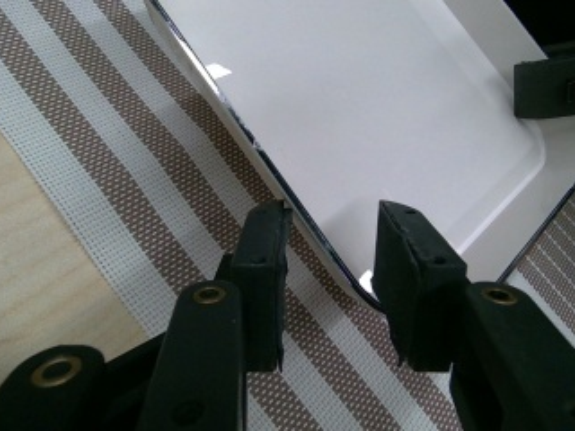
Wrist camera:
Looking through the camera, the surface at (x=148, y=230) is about 13.8 centimeters away.
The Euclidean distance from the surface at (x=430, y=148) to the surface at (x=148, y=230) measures 11.4 centimeters.
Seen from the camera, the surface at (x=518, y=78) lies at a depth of 15.8 centimeters.
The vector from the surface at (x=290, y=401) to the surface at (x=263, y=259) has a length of 7.7 centimeters.
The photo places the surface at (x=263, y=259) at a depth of 7.4 centimeters.
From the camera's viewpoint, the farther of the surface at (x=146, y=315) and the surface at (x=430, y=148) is the surface at (x=430, y=148).
